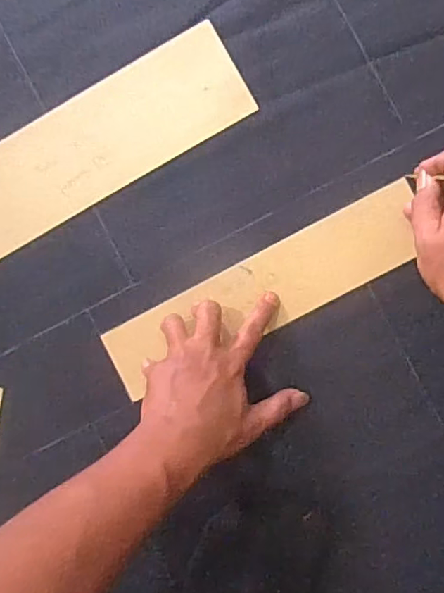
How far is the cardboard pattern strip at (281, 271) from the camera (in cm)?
49.8
